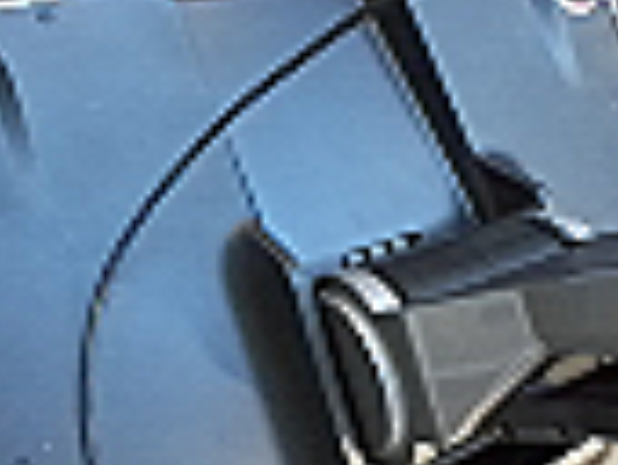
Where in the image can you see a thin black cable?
(309,47)

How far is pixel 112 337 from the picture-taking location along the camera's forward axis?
382 millimetres

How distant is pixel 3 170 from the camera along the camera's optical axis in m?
0.39

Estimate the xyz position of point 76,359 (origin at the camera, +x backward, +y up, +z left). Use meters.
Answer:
(-0.374, -0.074, 0.135)

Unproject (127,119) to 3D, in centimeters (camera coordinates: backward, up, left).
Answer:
(-41.1, 7.1, 11.4)

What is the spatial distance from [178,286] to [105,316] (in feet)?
0.15

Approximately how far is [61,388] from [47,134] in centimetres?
15.3

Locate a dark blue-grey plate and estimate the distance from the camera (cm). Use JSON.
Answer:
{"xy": [25, 301], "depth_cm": 37.3}

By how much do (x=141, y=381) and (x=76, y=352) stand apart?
41 mm

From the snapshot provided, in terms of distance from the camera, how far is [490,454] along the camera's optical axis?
1.463ft

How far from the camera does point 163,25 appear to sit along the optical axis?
0.43 m

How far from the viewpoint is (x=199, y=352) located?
39.3 centimetres

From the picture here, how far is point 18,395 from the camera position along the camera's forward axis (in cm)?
36.2

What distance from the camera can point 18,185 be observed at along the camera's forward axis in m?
0.39

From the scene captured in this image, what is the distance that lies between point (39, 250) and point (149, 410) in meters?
0.11

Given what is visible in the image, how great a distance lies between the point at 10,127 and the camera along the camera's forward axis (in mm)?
392
